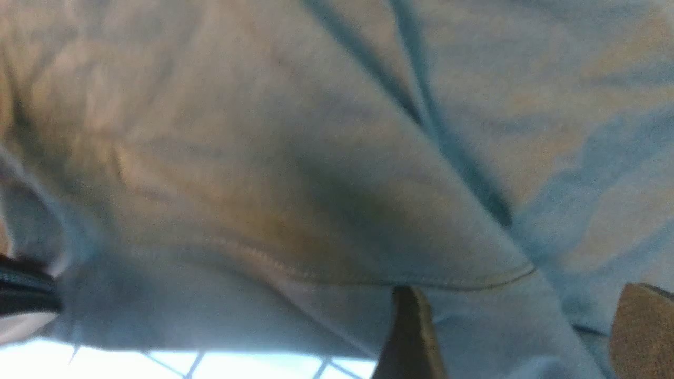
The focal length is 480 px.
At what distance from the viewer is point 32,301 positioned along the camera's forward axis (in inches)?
6.81

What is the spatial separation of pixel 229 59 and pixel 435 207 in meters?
0.095

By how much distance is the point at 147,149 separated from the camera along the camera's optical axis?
0.182 meters

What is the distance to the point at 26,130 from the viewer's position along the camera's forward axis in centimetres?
18.6

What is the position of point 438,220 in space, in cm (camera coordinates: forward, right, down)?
(17.9, 3.4, 0.8)

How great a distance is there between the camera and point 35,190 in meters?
0.187

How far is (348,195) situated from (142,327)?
9.8cm

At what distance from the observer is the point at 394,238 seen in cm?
18.1

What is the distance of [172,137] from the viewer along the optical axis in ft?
0.592

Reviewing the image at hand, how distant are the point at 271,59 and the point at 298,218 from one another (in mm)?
60

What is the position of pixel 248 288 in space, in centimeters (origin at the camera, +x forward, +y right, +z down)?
(18.5, -3.8, 3.5)

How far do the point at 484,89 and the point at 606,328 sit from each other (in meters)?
0.106

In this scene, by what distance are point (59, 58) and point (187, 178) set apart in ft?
0.217

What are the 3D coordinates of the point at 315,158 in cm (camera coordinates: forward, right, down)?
(17.9, -1.2, -1.5)

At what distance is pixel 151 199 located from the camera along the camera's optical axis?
184 mm

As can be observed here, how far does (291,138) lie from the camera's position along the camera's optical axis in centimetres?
17.9

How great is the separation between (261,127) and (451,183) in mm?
74

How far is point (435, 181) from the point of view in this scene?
0.585 feet
